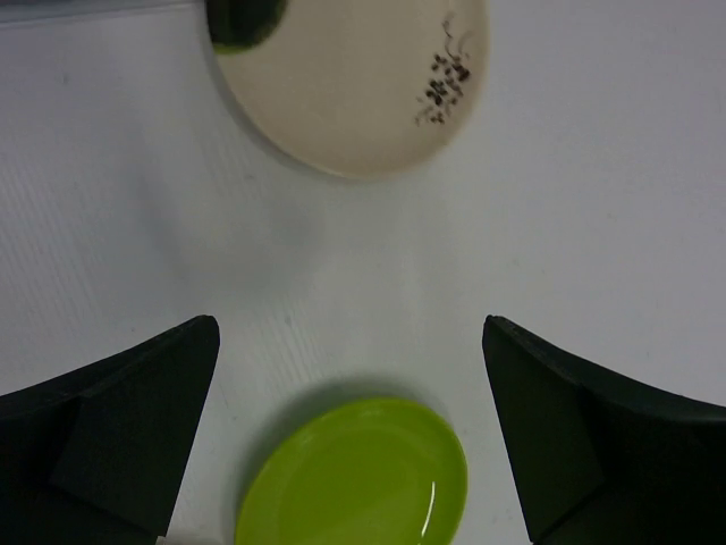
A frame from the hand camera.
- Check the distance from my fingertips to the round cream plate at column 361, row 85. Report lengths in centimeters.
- 15.3 centimeters.
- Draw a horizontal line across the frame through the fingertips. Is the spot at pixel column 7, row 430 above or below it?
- Below.
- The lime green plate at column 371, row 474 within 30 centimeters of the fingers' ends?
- Yes.
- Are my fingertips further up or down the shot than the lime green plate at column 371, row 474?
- Up.
